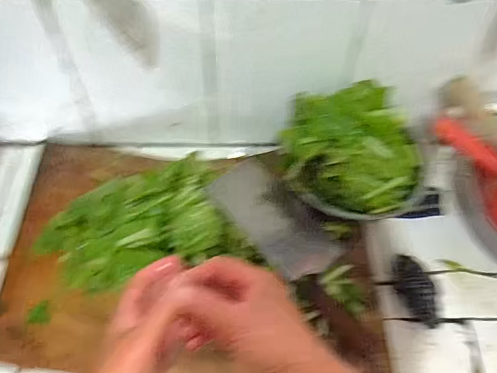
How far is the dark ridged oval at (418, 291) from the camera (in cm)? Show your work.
Edge pixels: (394, 259), (439, 322)
Real size ~ 10.5 cm
Size in pixels = sqrt((439 - 394)**2 + (322 - 259)**2) = 77 px
Focal length ~ 440 px
Depth = focal length * real size / size in pixels = 440 * 10.5 / 77 = 60.0 cm
